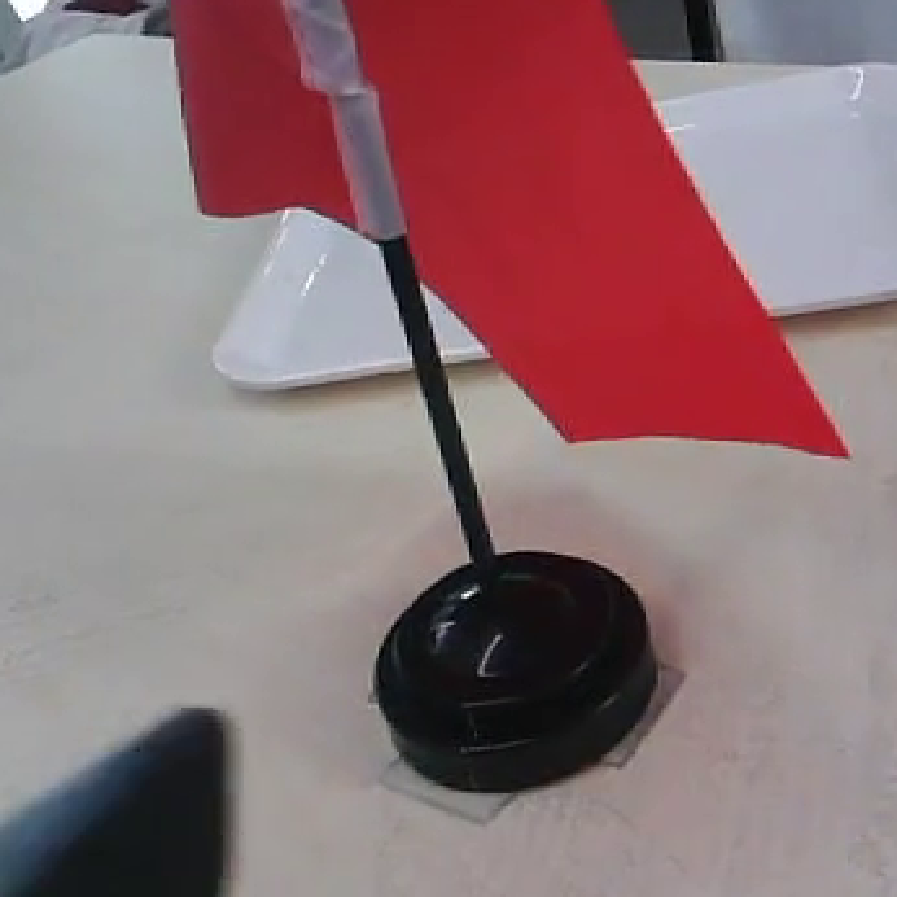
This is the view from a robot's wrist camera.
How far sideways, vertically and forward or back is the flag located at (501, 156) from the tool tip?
Left: 13 millimetres, up: 49 millimetres, forward: 145 millimetres.
